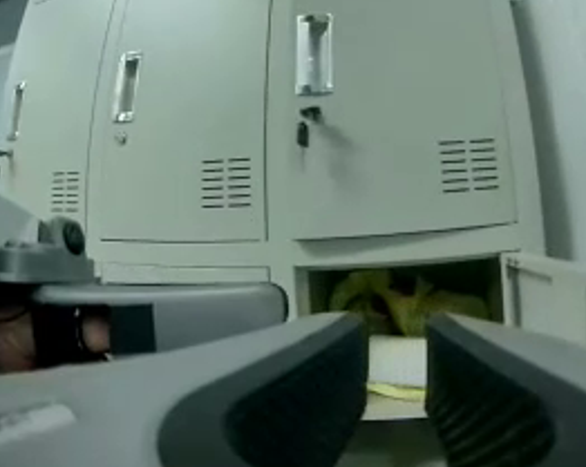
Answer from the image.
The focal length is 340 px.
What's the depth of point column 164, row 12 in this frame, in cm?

Maybe 44.4 cm.

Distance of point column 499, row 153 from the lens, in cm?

Around 31.3 cm.

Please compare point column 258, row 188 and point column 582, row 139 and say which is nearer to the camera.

Looks like point column 582, row 139.

